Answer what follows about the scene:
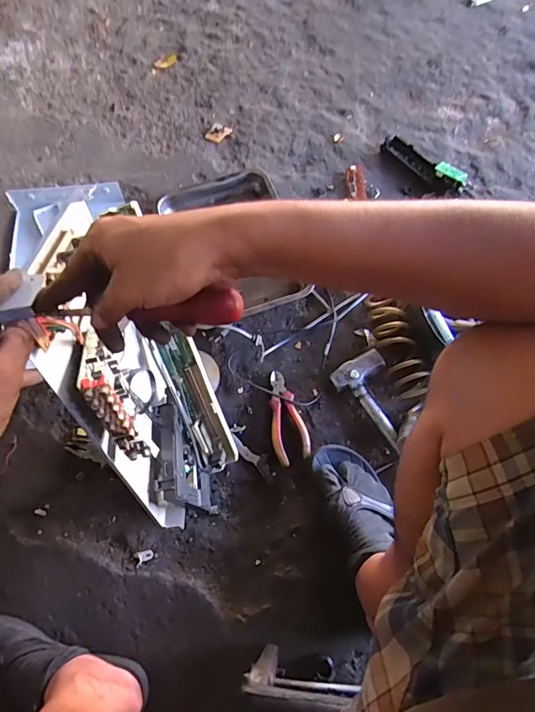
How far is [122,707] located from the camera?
21.30 inches

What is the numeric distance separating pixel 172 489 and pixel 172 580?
0.596ft

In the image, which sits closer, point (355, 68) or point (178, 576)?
point (178, 576)

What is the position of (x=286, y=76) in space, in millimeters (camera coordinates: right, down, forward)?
(50, -747, 1136)

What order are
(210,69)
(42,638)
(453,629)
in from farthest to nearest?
(210,69)
(42,638)
(453,629)

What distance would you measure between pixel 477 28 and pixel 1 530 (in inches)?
65.25

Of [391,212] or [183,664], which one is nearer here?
[391,212]

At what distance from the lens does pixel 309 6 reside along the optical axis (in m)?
1.243

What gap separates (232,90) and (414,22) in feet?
1.907

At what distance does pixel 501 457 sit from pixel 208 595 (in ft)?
1.826

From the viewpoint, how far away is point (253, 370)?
0.826 meters

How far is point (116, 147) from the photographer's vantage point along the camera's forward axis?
1019 mm

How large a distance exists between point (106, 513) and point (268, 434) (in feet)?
0.995

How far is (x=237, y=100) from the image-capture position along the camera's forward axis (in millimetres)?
1107

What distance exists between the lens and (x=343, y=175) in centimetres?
100.1

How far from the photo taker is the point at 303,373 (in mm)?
820

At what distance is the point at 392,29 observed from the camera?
1.212 m

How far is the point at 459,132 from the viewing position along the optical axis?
108.1 centimetres

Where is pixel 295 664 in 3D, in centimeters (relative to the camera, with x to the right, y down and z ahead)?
(4.1, 45.6, 62.8)

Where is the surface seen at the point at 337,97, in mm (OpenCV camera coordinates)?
(184, -676, 1110)

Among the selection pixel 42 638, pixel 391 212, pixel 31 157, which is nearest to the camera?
pixel 391 212

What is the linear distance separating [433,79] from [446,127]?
17.2 centimetres

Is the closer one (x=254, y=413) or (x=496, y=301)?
(x=496, y=301)
